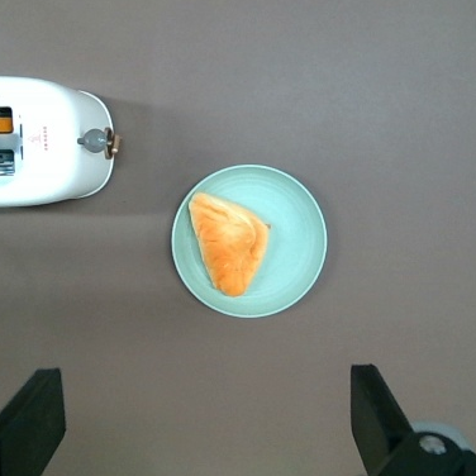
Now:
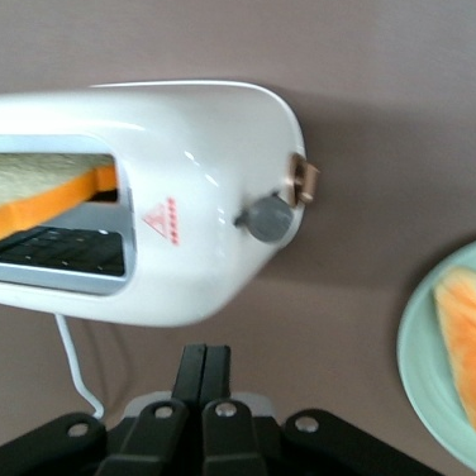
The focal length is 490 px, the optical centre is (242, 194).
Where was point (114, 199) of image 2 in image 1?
[10, 131]
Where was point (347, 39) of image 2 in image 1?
[136, 69]
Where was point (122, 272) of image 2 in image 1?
[12, 173]
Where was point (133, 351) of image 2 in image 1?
out of view
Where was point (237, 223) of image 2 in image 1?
[79, 143]
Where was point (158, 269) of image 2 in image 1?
[36, 166]
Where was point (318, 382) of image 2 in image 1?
[125, 281]
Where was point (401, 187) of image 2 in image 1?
[169, 151]
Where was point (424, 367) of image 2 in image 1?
[187, 256]
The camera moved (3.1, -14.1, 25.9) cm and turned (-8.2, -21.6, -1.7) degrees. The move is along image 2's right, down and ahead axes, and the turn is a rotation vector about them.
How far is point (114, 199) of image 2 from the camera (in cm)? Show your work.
In image 1: (10, 131)
Lens distortion: small
With the camera's turn undone = (10, 131) rotated by (8.2, 21.6, 1.7) degrees = (210, 63)
Disparity in y = 63 - 199 = -136 px
Pixels from centre = 63 - 194 = -131 px
Depth = (focal length × move down - pixels from centre × move ahead) / disparity = (490 × (-14.1) - (-131) × 25.9) / (-136) = (-6909 - (-3392.9)) / (-136) = -3516.1 / (-136) = 25.9 cm
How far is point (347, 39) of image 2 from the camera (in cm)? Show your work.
In image 1: (136, 69)
Lens distortion: small
With the camera's turn undone = (136, 69) rotated by (8.2, 21.6, 1.7) degrees = (328, -9)
Disparity in y = -9 - 39 = -48 px
Pixels from centre = -9 - 194 = -203 px
Depth = (focal length × move down - pixels from centre × move ahead) / disparity = (490 × (-14.1) - (-203) × 25.9) / (-48) = (-6909 - (-5257.7)) / (-48) = -1651.3 / (-48) = 34.4 cm
